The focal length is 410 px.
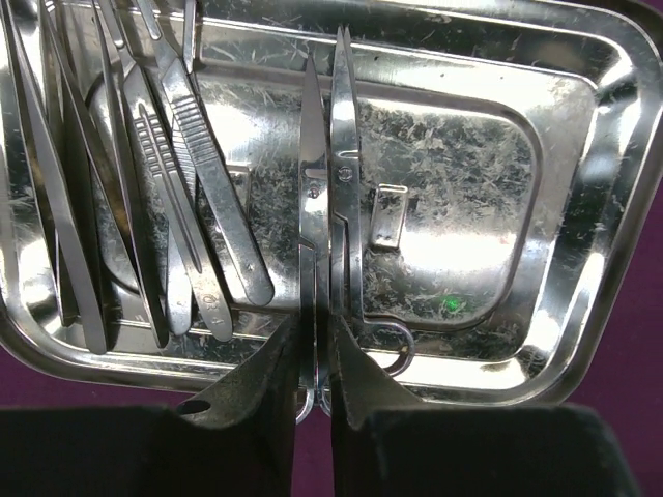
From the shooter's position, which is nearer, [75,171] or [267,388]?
[267,388]

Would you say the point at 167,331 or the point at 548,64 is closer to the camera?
the point at 548,64

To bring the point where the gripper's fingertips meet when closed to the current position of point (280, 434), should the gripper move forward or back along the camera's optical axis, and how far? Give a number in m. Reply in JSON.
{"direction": "back", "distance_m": 0.066}

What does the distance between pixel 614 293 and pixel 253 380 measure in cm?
15.3

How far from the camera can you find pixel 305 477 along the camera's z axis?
198 millimetres

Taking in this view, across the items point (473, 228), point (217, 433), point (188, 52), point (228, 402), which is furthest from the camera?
point (473, 228)

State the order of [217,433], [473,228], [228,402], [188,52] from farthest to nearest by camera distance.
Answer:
1. [473,228]
2. [188,52]
3. [228,402]
4. [217,433]

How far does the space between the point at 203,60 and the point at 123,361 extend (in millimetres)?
126

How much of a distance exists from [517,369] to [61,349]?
0.198 meters

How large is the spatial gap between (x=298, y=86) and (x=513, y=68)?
0.250ft

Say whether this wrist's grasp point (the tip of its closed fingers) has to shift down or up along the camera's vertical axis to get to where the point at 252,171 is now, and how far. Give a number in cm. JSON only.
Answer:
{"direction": "up", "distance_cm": 5.5}

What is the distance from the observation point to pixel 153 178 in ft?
0.492

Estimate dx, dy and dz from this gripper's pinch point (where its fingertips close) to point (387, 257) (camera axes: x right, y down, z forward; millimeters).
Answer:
(28, -22, 14)

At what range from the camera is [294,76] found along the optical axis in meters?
0.142

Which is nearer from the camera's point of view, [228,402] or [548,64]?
[228,402]

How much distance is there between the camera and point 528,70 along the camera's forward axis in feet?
0.466

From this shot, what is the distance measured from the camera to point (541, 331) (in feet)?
0.569

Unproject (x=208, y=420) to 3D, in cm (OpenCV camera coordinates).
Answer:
(-2.0, 2.6, 6.2)

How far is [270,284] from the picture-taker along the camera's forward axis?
165 mm

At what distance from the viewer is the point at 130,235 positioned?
156 millimetres

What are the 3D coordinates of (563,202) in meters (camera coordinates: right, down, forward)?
(0.088, -0.019, 0.157)

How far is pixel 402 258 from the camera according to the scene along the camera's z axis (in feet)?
0.534

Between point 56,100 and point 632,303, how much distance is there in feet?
0.790

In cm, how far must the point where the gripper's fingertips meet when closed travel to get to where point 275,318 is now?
2.8

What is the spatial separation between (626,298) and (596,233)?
0.035 m

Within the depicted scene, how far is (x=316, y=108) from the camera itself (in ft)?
0.459

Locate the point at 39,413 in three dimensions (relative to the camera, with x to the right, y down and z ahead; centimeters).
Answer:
(-2.5, 1.3, 3.3)
